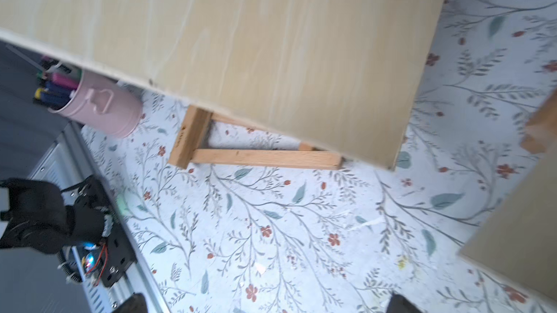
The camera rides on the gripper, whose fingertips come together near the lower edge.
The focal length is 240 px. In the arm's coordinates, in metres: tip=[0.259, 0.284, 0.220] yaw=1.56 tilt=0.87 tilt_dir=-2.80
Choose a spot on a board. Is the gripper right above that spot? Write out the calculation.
Board: at (233, 40)
Going straight down, the gripper lands at: (339, 279)
Error right in the picture: about -0.013 m
Error up in the picture: about 0.112 m
Picture right, in the arm's axes = (cos(yaw), sin(yaw)) = (cos(1.56), sin(1.56)) = (0.011, 1.000)
Picture up, in the arm's axes = (-sin(yaw), cos(yaw)) = (-1.000, 0.011)
Move = error right * picture right + error up * picture up = -0.013 * (0.011, 1.000) + 0.112 * (-1.000, 0.011) = (-0.112, -0.012) m
Target = tip + move = (0.259, 0.284) + (-0.112, -0.012) = (0.147, 0.272) m
Distance to move = sqrt((-0.112)^2 + (-0.012)^2) = 0.113 m
Lined up (within 0.02 m)? 0.113 >= 0.02, so no
